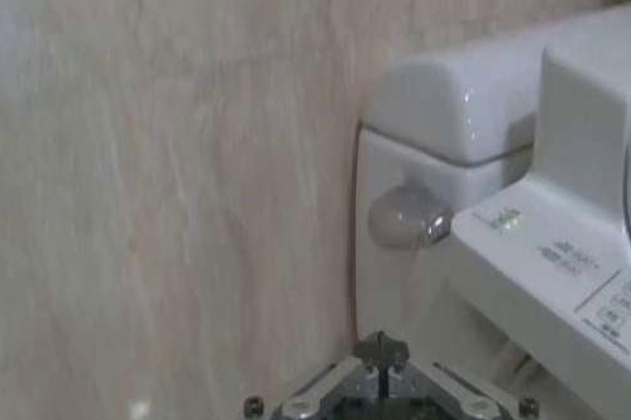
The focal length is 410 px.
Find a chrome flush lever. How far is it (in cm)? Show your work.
Location: (407, 219)
Endpoints: (390, 191), (426, 246)
Span in pixels = sqrt((426 - 390)^2 + (246 - 191)^2) = 66 px
Physical span ≈ 6.0 cm
Distance = focal length * physical span / span in pixels = 410 * 6.0 / 66 = 37.3 cm
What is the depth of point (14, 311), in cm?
32.8
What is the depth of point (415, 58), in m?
0.375
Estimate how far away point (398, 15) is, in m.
0.485
